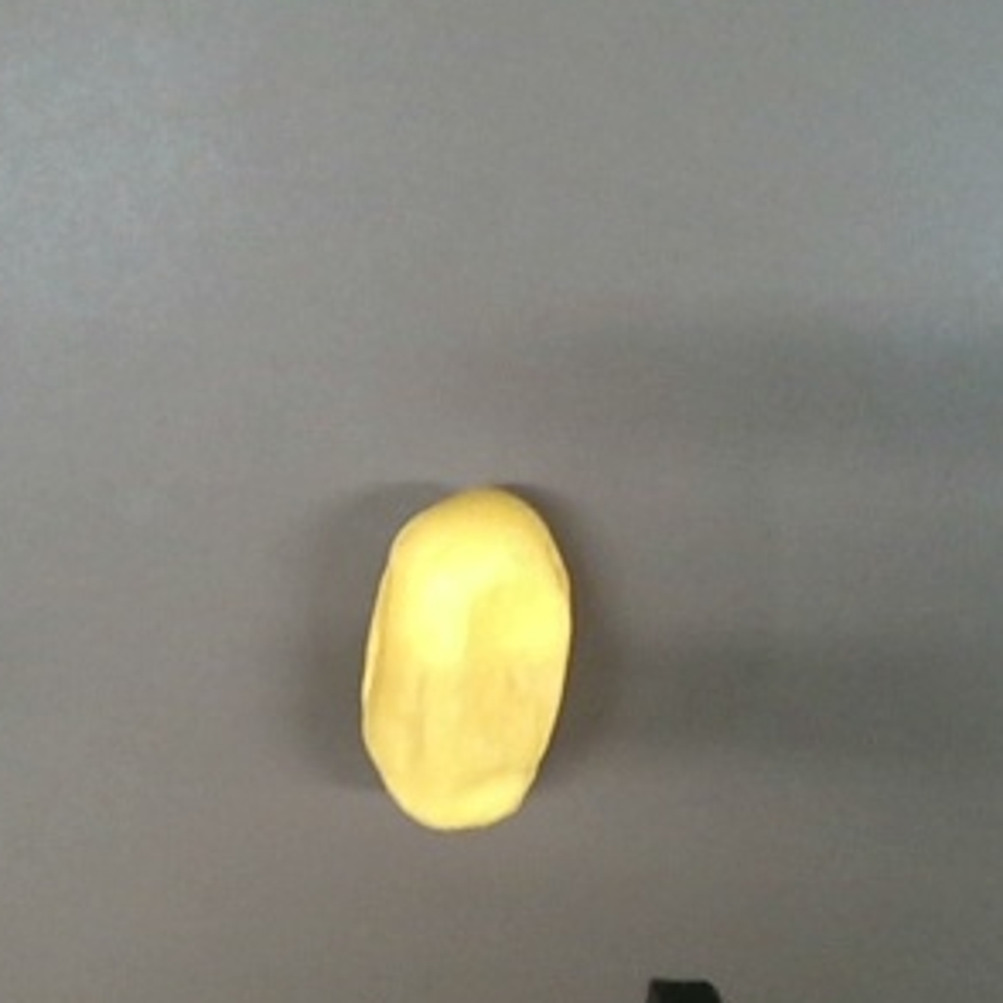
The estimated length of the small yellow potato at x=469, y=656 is 9.0 cm.
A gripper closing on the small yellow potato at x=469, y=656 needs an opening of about 5.1 cm.
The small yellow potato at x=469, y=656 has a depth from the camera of 32.4 cm.
